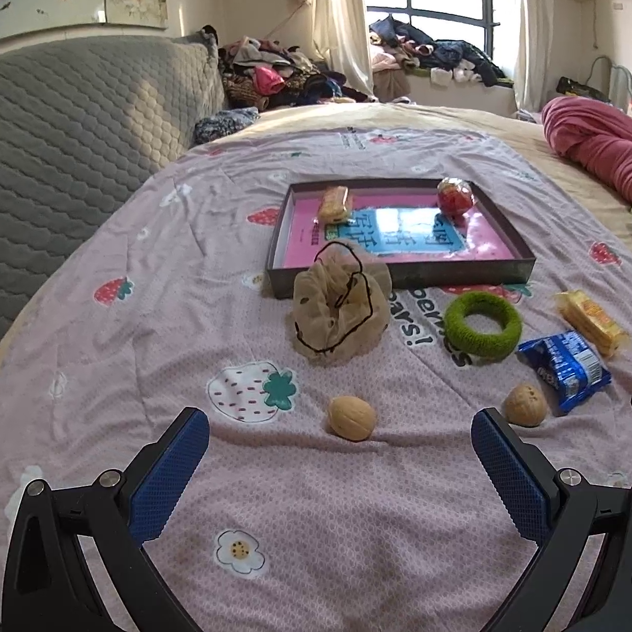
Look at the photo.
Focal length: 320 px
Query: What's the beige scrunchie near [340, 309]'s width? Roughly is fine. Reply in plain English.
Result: A grasp on the beige scrunchie near [340, 309] requires a jaw opening of about 84 mm.
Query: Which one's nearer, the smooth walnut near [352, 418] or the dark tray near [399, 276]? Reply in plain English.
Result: From the camera's viewpoint, the closer of the smooth walnut near [352, 418] and the dark tray near [399, 276] is the smooth walnut.
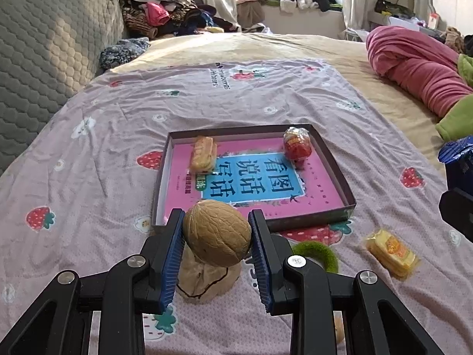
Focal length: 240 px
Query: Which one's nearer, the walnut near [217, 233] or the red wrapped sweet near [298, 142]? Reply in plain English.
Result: From the camera's viewpoint, the closer of the walnut near [217, 233] and the red wrapped sweet near [298, 142] is the walnut.
